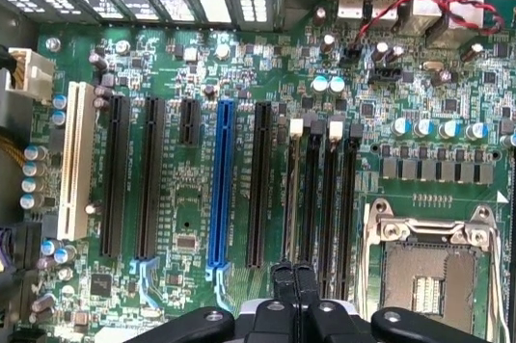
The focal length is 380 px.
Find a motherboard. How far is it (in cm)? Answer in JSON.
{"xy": [205, 157], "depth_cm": 21.5}
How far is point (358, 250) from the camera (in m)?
0.207
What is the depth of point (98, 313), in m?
0.215
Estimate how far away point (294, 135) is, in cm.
19.5
